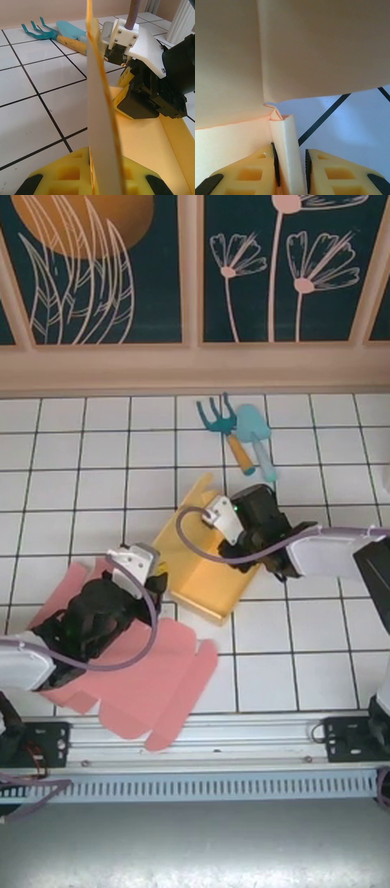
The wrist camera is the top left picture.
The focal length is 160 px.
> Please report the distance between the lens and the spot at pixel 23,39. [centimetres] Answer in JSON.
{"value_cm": 41}
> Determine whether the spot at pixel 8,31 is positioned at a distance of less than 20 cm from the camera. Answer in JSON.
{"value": false}
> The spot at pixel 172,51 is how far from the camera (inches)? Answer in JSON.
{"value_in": 7}
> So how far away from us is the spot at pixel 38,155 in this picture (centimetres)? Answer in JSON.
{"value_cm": 20}
